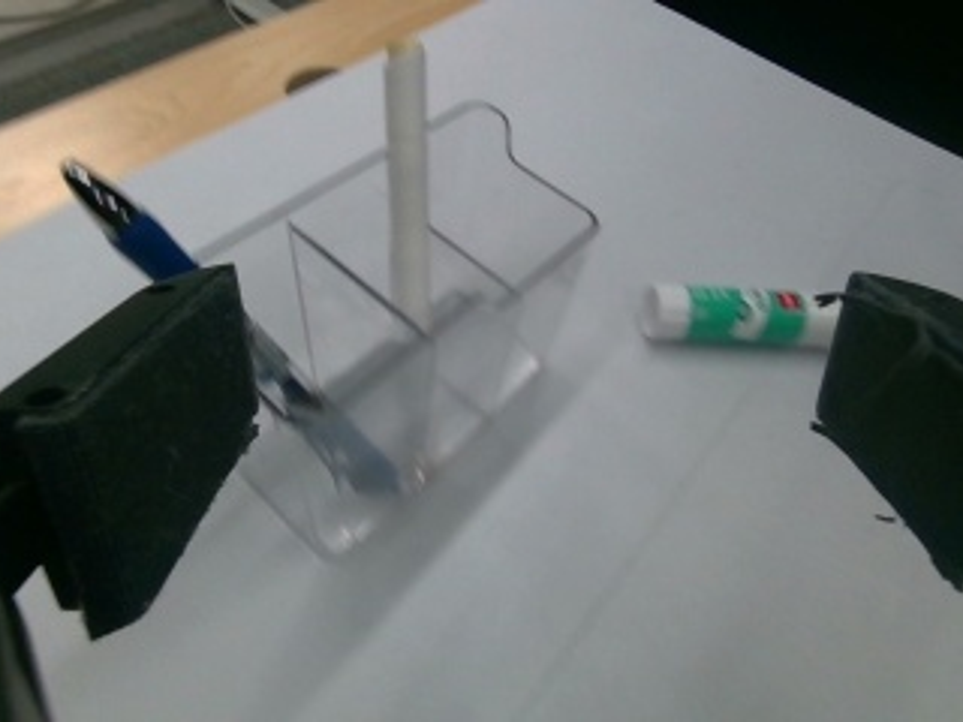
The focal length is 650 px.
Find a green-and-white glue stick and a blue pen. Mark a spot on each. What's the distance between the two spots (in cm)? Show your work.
Green-and-white glue stick: pixel (738, 317), depth ≈ 29.1 cm
Blue pen: pixel (139, 239), depth ≈ 14.8 cm
Gap across the image ≈ 19.1 cm
Depth gap = 29.1 - 14.8 = 14.3 cm
Straight-line distance = √(gap across the image² + depth gap²) = √(19.1² + 14.3²) = 23.9 cm
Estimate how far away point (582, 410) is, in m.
0.278
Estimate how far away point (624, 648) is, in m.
0.225
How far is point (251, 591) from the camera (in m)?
0.221
